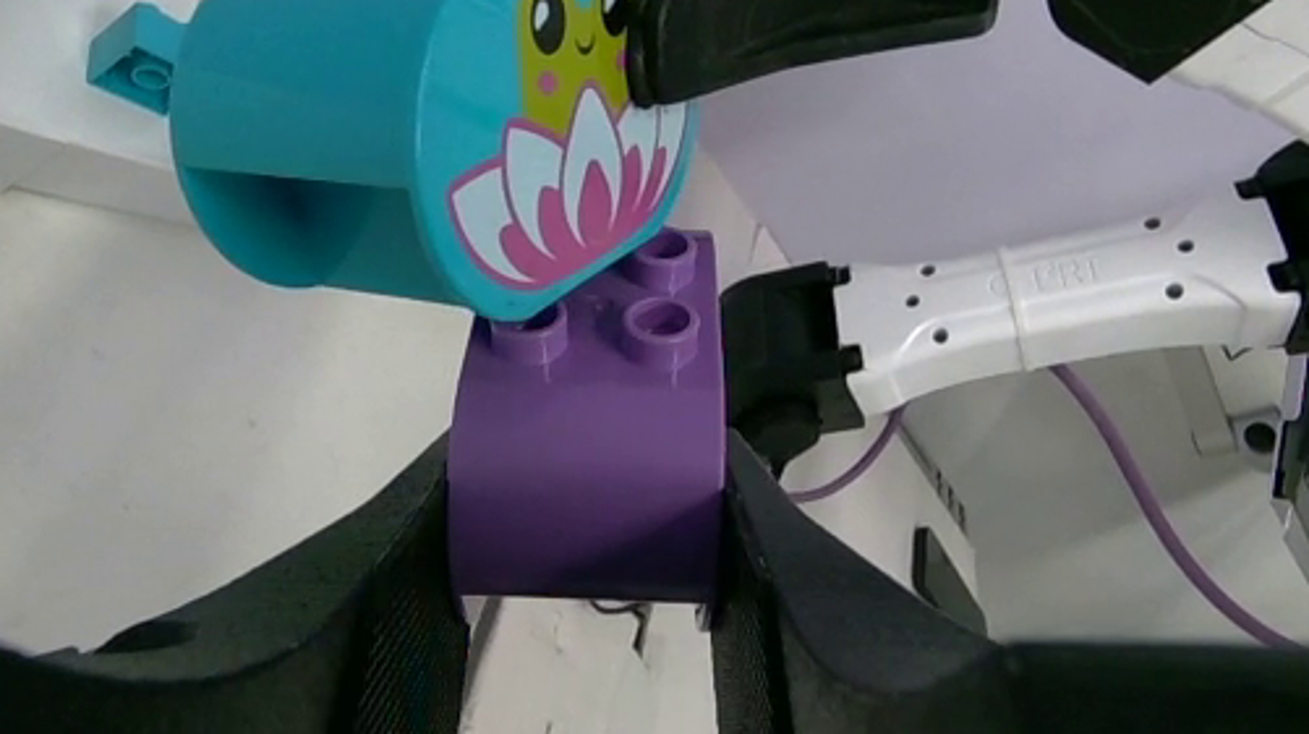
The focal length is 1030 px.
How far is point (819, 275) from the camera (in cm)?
50.7
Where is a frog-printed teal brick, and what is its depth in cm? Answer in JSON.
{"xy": [377, 131], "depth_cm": 9.4}
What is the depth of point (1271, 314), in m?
0.43
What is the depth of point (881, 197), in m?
0.80
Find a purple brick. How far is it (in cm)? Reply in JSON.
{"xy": [586, 447], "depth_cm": 12.1}
